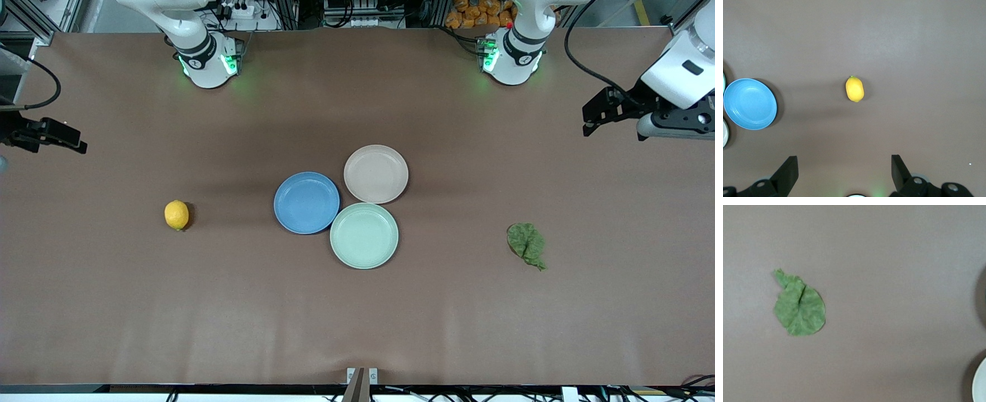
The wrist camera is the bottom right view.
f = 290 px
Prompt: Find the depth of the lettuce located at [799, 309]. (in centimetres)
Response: approximately 61.7 centimetres

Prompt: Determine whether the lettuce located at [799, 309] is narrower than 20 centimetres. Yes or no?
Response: yes

